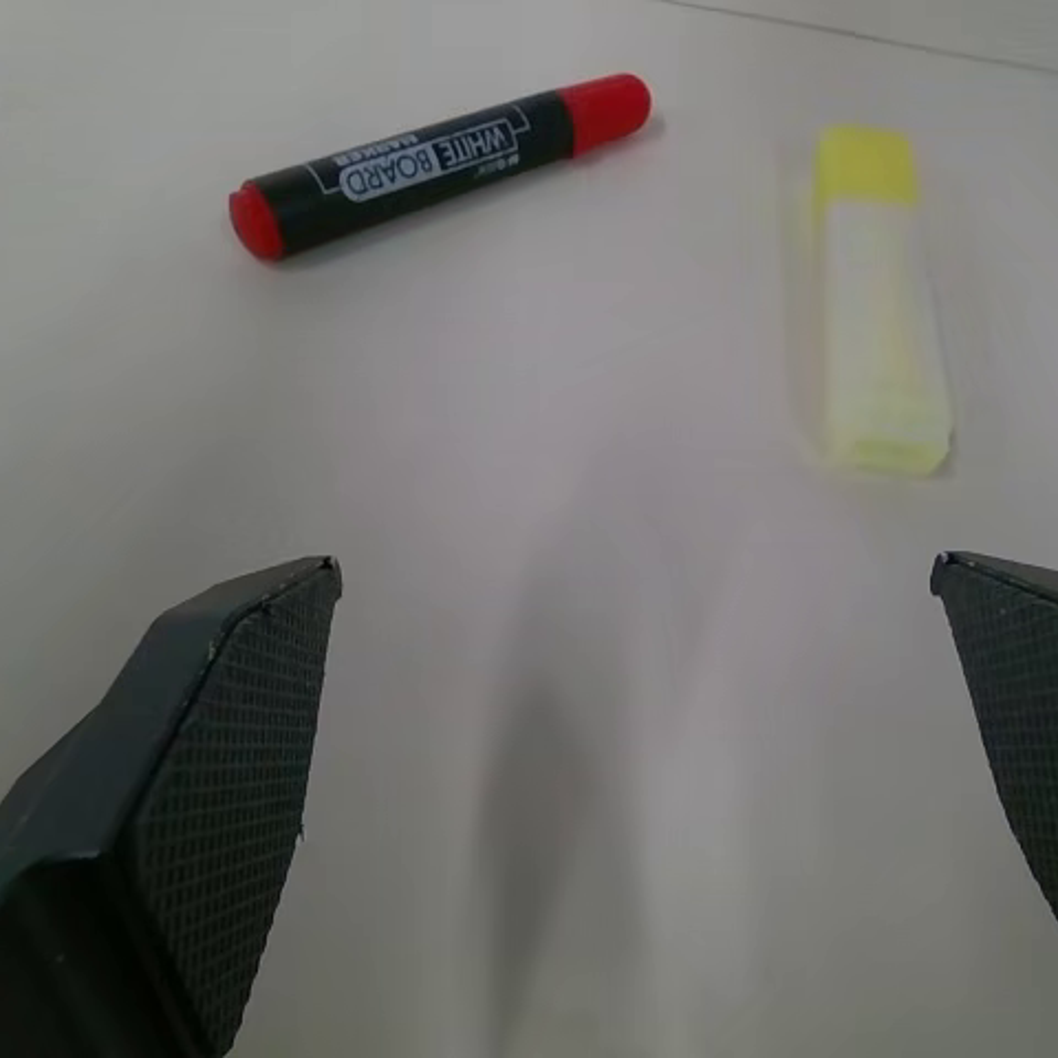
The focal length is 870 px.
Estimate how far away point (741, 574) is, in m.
0.16
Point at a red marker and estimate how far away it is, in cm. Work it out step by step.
Location: (437, 162)
Edge pixels: (430, 126), (453, 197)
Size in the image = sqrt((453 - 430)**2 + (197 - 126)**2) = 75 px
Real size ~ 1.8 cm
Distance = focal length * real size / size in the image = 870 * 1.8 / 75 = 20.9 cm
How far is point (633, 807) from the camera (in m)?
0.14
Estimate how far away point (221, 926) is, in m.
0.07
